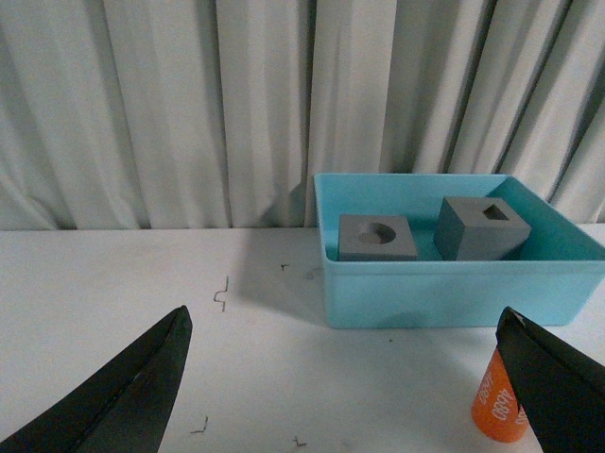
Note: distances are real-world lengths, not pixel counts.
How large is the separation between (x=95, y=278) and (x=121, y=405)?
520 millimetres

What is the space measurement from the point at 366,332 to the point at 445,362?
0.091 metres

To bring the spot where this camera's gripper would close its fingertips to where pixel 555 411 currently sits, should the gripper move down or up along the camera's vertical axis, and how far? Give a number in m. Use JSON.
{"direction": "down", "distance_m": 0.018}

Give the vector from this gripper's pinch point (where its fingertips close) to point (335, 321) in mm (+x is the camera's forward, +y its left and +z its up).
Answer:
(335, -29, -82)

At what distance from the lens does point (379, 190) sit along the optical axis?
59.7cm

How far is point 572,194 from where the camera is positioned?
2.117ft

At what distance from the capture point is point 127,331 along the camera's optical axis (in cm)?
44.0

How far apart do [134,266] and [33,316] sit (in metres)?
0.134

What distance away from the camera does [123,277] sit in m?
0.524

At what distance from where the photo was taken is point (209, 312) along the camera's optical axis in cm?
46.8

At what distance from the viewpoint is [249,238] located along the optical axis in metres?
0.615

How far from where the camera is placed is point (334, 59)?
47.5 cm

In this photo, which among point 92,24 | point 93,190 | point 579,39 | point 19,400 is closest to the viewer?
point 19,400

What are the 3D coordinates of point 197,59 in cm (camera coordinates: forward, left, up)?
(48.2, 13.5, 22.1)

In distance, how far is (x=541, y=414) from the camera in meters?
0.085

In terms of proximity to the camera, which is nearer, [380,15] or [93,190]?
[380,15]

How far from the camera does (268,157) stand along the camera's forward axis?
562 mm

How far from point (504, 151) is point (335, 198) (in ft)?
0.929

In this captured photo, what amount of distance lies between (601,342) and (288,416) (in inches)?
14.60

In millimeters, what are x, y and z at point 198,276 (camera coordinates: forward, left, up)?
(527, 144, -63)

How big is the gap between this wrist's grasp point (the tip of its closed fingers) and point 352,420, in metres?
0.294

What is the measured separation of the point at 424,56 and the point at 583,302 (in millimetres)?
366

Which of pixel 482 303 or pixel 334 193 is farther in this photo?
pixel 334 193

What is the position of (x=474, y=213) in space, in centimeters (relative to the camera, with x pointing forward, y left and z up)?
(51.0, -23.3, 2.5)

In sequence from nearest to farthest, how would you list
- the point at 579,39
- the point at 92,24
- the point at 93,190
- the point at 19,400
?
1. the point at 19,400
2. the point at 92,24
3. the point at 579,39
4. the point at 93,190

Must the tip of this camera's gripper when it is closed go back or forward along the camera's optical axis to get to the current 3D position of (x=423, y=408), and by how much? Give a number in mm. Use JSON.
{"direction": "forward", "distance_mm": 259}

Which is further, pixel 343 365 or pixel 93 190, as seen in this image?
pixel 93 190
